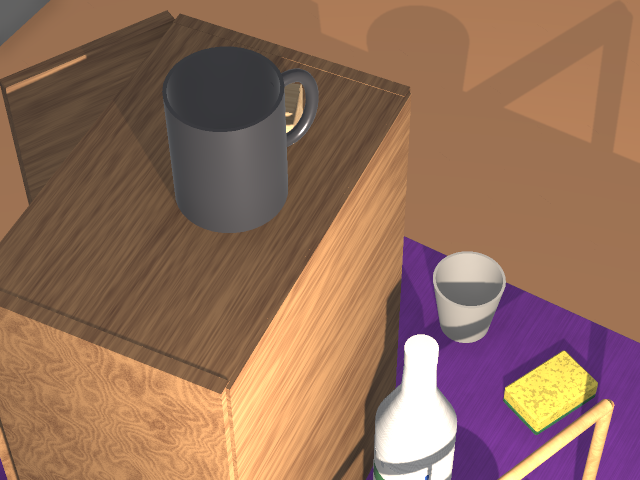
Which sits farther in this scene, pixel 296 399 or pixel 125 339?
pixel 296 399

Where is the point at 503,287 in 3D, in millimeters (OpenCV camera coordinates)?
(199, 52, 1617)

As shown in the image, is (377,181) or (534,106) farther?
(534,106)

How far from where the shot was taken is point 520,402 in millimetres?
1585

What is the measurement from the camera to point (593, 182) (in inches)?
103.62

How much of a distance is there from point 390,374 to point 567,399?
21.5 centimetres

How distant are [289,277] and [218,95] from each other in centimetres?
15.1

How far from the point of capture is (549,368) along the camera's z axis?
1613mm

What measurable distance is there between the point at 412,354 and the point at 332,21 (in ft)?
5.587

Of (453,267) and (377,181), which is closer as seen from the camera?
(377,181)

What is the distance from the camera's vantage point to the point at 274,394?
1.137 m

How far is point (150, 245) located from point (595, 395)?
2.240ft

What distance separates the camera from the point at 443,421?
4.445ft

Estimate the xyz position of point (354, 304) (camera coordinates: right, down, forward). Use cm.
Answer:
(2.9, 5.5, 127.2)

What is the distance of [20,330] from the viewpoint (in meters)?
1.091

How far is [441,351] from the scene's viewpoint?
166.1cm

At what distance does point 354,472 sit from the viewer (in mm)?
1493
